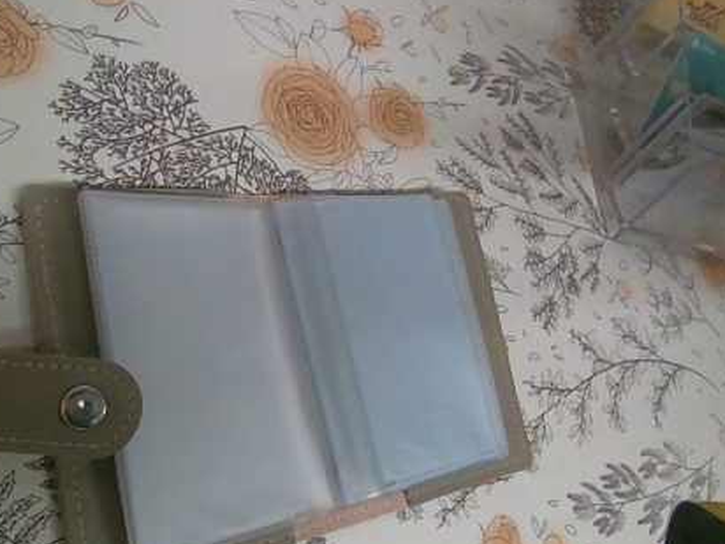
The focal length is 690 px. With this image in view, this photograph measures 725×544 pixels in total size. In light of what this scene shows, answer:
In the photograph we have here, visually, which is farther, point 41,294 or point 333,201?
point 333,201

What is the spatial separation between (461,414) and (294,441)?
0.063 m

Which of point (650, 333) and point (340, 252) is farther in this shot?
point (650, 333)

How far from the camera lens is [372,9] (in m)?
0.283

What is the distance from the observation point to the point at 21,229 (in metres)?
0.170

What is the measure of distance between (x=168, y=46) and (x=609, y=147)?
0.221 m

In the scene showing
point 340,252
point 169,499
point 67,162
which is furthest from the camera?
point 340,252

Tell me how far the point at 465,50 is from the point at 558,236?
0.307 ft

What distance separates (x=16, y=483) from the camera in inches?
5.95

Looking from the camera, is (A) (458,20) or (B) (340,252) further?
(A) (458,20)

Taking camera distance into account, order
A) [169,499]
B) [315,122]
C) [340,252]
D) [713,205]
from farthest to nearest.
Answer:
[713,205] > [315,122] > [340,252] > [169,499]

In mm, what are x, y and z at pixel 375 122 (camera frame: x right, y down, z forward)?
(5, -57, 263)

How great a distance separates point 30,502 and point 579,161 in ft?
0.930

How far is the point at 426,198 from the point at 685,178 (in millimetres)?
157

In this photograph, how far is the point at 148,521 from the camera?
0.156 metres

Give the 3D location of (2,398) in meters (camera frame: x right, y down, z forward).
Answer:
(-0.076, 0.027, 0.138)

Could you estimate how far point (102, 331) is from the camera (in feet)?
0.560

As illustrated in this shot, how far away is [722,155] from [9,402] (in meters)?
0.326

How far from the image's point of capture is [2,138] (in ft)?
0.574

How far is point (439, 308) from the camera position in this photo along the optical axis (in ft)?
0.763

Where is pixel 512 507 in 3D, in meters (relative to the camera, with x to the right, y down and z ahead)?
(0.052, 0.082, 0.241)

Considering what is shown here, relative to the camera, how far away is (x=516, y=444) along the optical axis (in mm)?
242

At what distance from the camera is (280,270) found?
0.681 feet
